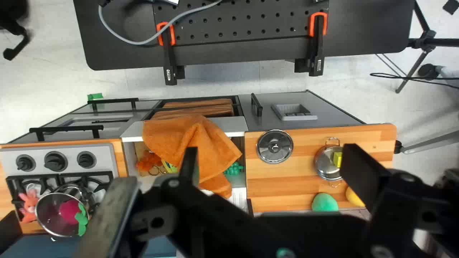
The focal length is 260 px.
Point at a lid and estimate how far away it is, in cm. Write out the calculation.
Location: (274, 144)
Edges: (256, 146), (293, 146)
Apparent size = 293 - 256 = 37 px
Real size ≈ 10.1 cm
Depth = focal length × real size / apparent size = 260 × 10.1 / 37 = 71.0 cm
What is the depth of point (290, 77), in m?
1.32
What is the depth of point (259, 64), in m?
1.29
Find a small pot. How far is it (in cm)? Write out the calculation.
Location: (327, 170)
Edges: (327, 180), (328, 138)
Apparent size = √((328 - 327)² + (180 - 138)²) = 42 px
Real size ≈ 12.4 cm
Depth = focal length × real size / apparent size = 260 × 12.4 / 42 = 76.8 cm
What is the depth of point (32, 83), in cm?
117.9
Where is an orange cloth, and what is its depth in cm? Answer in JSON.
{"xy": [176, 133], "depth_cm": 70.4}
